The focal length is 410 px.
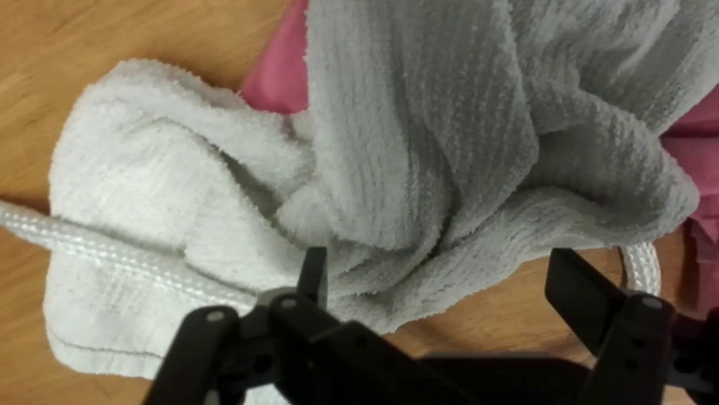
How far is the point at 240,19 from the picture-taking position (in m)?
0.168

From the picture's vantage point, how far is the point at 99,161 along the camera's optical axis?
0.565ft

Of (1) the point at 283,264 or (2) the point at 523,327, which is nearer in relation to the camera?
(1) the point at 283,264

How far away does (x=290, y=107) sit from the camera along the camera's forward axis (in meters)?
0.173

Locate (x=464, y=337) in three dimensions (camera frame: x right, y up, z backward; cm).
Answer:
(5.7, -7.3, -22.8)

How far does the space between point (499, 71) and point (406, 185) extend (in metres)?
0.053

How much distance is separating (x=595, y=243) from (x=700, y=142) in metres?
0.050

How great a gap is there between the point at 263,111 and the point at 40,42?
0.103 metres

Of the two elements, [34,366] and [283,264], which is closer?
[283,264]

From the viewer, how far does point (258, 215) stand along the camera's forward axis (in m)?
0.172

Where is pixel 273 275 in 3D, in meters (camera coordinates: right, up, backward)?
(-0.038, -0.030, -0.176)

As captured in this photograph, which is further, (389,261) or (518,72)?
(389,261)

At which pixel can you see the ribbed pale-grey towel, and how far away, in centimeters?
(381, 180), 16.0 centimeters

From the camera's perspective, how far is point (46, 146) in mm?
198

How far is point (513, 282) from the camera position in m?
0.210

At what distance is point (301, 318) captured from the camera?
10.8cm

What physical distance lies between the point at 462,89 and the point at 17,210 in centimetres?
21.3

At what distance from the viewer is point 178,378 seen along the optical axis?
86 millimetres
